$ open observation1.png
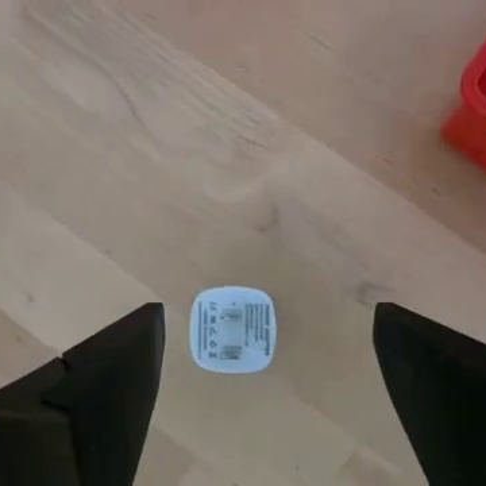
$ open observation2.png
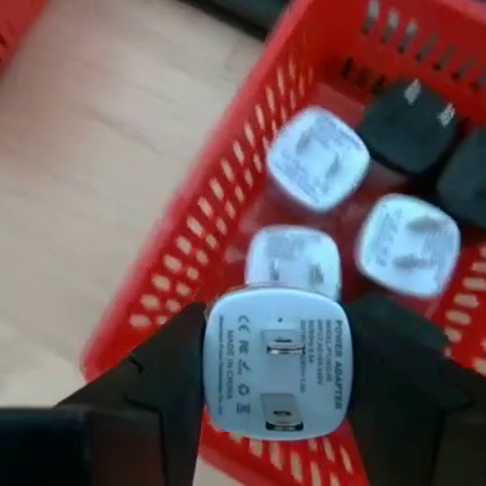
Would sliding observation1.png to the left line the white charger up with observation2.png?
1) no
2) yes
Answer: 1
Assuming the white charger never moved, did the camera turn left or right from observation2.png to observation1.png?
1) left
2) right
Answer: 2
